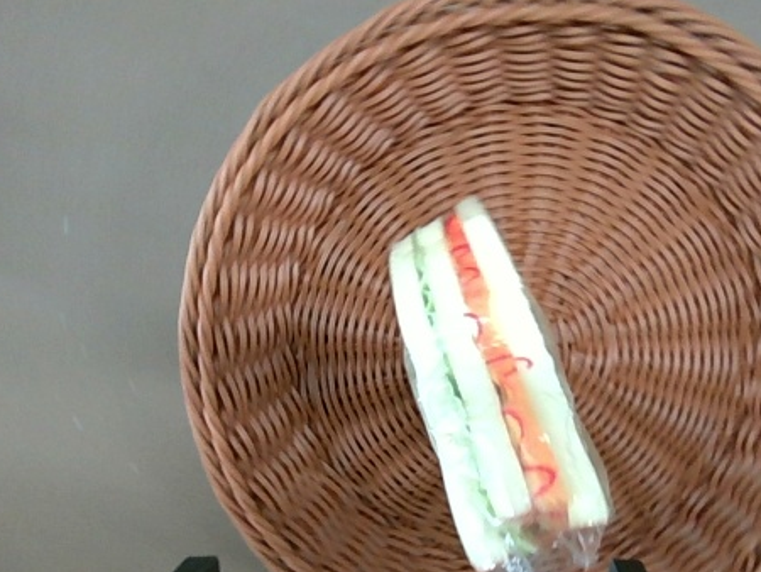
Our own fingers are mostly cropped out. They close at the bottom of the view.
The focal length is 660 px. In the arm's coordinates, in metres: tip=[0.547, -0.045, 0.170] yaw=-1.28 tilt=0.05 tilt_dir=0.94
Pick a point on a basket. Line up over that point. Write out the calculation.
Basket: pixel (684, 210)
Where the gripper would land: (434, 501)
Offset right in the image ≈ 0.110 m
Offset up in the image ≈ 0.101 m
Image right, in the arm's axes = (cos(yaw), sin(yaw)) = (cos(-1.28), sin(-1.28)) = (0.287, -0.958)
Image up, in the arm's axes = (-sin(yaw), cos(yaw)) = (0.958, 0.287)
Move = offset right × image right + offset up × image up = 0.110 × (0.287, -0.958) + 0.101 × (0.958, 0.287) = (0.128, -0.076) m
New position = tip + move = (0.547, -0.045) + (0.128, -0.076) = (0.675, -0.121) m
Distance to move = √(0.128² + (-0.076)²) = 0.149 m
Lined up to begin with (within 0.02 m)? 0.149 ≥ 0.02, so no
